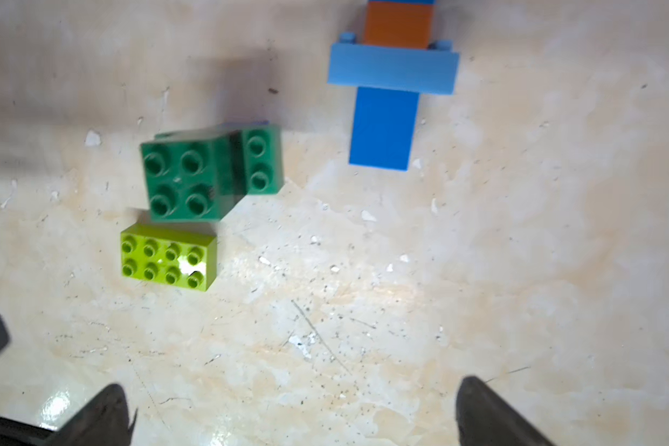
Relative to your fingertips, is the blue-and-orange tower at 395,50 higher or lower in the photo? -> Higher.
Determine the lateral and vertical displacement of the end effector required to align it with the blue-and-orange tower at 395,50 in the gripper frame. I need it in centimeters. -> Right by 5.1 cm / up by 6.7 cm.
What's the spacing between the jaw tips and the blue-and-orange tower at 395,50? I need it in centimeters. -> 15.5 cm.
